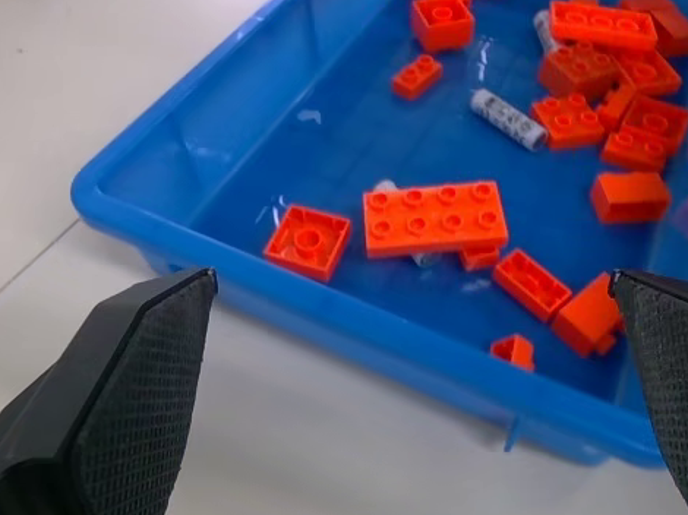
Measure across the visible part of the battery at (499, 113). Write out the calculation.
Real size: about 4.7 cm
Endpoints: (471, 93), (541, 142)
Size in pixels = sqrt((541 - 471)^2 + (142 - 93)^2) = 85 px
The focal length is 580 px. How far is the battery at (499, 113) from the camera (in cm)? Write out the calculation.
Depth = focal length * real size / size in pixels = 580 * 4.7 / 85 = 32.1 cm
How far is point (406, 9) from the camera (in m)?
0.381
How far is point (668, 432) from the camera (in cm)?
8.4
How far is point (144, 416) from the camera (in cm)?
7.1
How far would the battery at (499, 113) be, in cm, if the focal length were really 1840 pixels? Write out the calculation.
Depth = focal length * real size / size in pixels = 1840 * 4.7 / 85 = 101.7 cm
